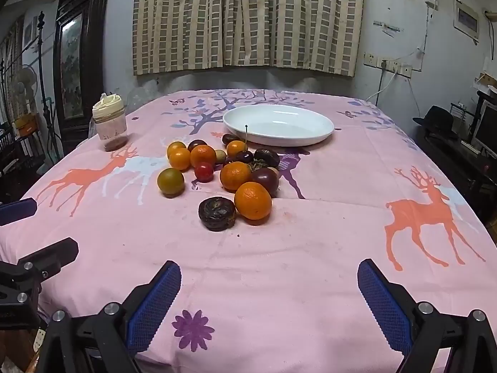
Q: If the dark brown wrinkled fruit at column 216, row 212 and the plastic jar were towed in a line straight toward the camera, would the dark brown wrinkled fruit at column 216, row 212 be in front?
a) yes b) no
A: a)
Q: Under the rule 'ignore the plastic jar unless it is the farther of it and the dark brown wrinkled fruit at column 216, row 212 from the lens', is the plastic jar ignored?
a) no b) yes
A: a)
Q: To approach the red cherry tomato at column 204, row 170 from the side away from the plastic jar, do I come in from the right or left, in the camera view?
a) right b) left
A: a)
Q: If this photo is mirrored horizontally, which side of the dark brown wrinkled fruit at column 216, row 212 will the plastic jar be on, left or right?
a) left b) right
A: b)
